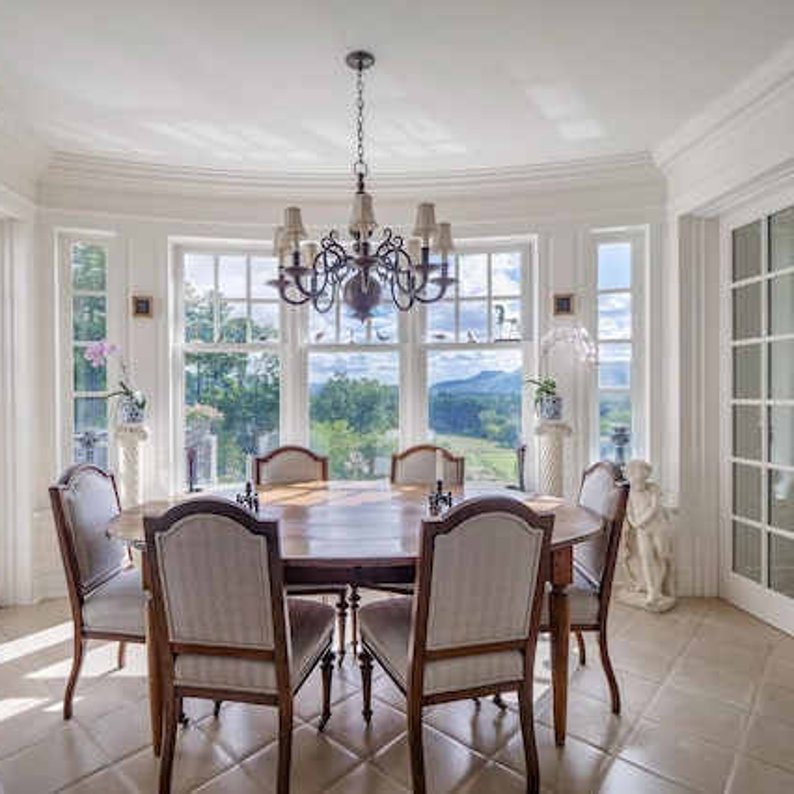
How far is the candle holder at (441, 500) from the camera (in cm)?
233.8
